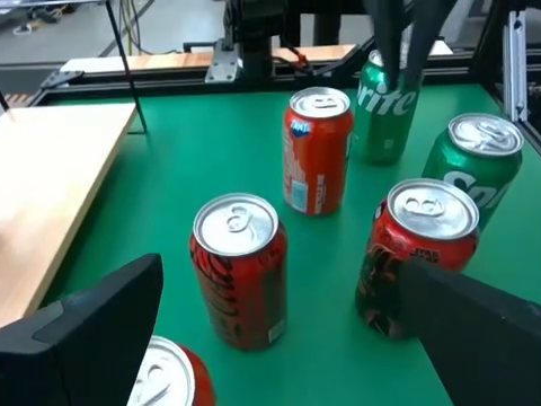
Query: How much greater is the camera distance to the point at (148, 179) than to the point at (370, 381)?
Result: 0.180 metres.
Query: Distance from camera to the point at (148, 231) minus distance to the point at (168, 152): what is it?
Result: -0.103 metres.
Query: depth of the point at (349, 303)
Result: 0.325 metres.
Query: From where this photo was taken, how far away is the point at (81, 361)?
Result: 0.063 metres.
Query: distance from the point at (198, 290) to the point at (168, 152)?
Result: 0.230 metres.
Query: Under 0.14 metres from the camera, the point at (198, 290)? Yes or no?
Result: No.
